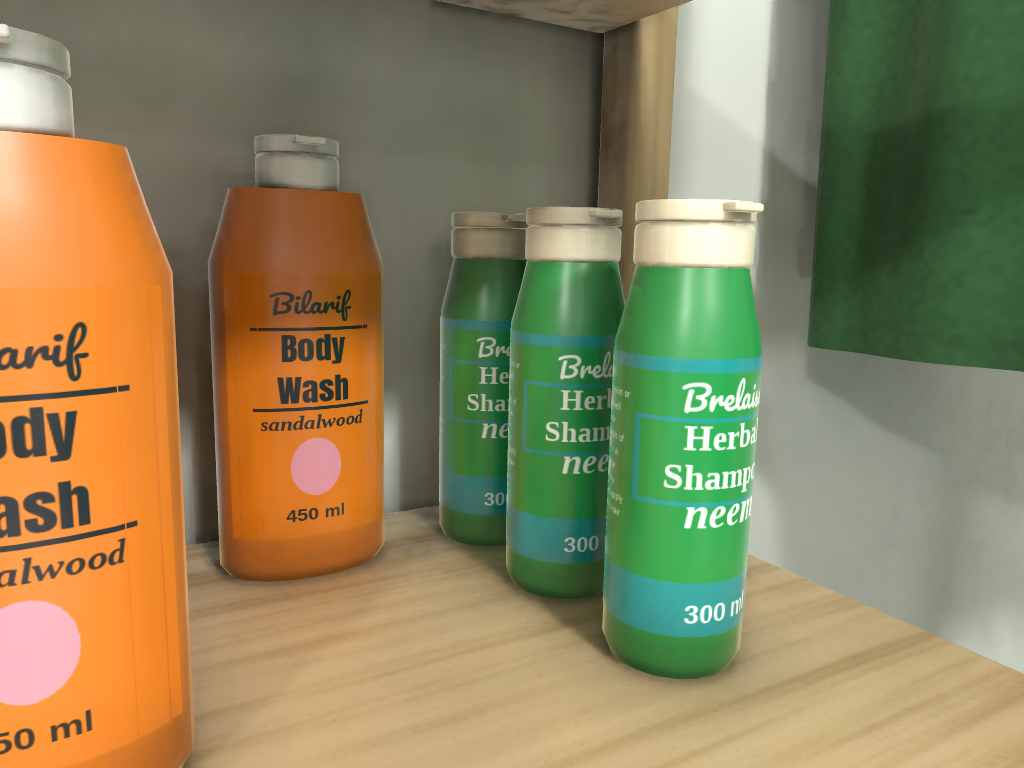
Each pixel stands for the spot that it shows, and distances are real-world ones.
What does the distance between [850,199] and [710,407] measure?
1.129 feet

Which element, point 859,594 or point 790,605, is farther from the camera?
point 859,594

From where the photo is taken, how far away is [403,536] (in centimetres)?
44.9

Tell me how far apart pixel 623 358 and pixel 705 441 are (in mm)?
43

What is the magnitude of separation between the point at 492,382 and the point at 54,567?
0.246 meters

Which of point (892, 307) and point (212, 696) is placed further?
point (892, 307)

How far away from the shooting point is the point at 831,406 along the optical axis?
0.719m

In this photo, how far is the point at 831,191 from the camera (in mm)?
563

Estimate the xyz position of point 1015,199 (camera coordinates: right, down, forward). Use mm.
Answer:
(294, -108, 465)

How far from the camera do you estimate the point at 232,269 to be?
358 millimetres

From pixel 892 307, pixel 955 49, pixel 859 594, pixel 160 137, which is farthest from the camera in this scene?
pixel 859 594

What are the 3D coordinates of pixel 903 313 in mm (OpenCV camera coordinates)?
(255, -46, 519)

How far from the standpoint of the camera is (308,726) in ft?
0.885

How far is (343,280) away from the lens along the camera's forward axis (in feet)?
1.229

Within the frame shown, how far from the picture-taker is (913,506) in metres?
0.812

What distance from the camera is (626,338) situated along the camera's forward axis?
0.299 metres

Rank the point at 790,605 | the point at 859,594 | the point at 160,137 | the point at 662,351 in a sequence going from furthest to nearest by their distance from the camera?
the point at 859,594
the point at 160,137
the point at 790,605
the point at 662,351

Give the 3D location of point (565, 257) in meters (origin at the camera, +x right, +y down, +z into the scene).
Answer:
(0.024, -0.056, 0.350)

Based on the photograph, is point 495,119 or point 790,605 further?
point 495,119

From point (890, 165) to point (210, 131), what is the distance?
1.396 feet

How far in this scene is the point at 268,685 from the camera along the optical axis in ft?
0.966

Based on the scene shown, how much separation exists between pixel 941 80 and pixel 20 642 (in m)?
0.543

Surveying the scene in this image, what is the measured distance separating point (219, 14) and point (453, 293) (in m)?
0.187
